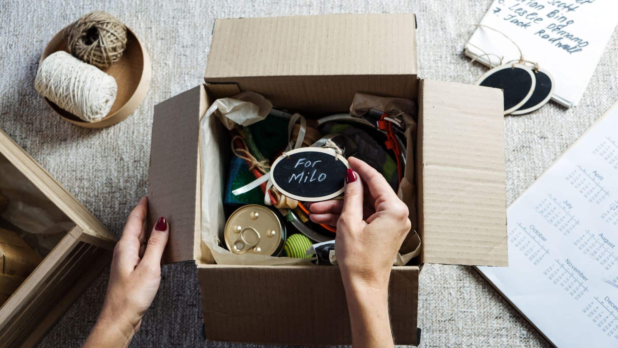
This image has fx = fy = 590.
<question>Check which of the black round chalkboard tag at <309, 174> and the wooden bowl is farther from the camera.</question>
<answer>wooden bowl</answer>
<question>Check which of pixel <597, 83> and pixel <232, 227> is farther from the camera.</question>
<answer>pixel <597, 83></answer>
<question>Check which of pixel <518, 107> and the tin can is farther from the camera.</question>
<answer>pixel <518, 107></answer>
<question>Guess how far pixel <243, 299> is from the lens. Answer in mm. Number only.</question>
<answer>666</answer>
